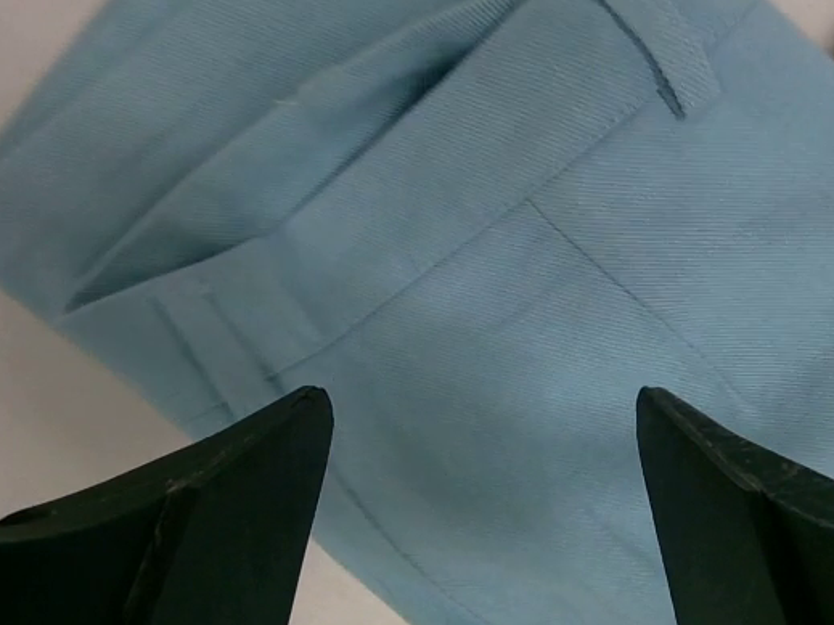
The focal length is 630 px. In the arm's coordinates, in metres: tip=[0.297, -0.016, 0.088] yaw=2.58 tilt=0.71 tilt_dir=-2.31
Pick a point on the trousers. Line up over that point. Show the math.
Trousers: at (481, 185)
Spot straight below the gripper: (463, 348)
Error right in the picture ≈ 0.007 m
Error up in the picture ≈ 0.051 m
Picture right, in the arm's axes = (cos(yaw), sin(yaw)) = (cos(2.58), sin(2.58)) = (-0.846, 0.533)
Picture up, in the arm's axes = (-sin(yaw), cos(yaw)) = (-0.533, -0.846)
Move = error right · picture right + error up · picture up = 0.007 · (-0.846, 0.533) + 0.051 · (-0.533, -0.846) = (-0.033, -0.039) m
New position = tip + move = (0.297, -0.016) + (-0.033, -0.039) = (0.264, -0.055) m
Length of the move = √((-0.033)² + (-0.039)²) = 0.051 m
Already lined up (within 0.02 m)? 0.051 ≥ 0.02, so no
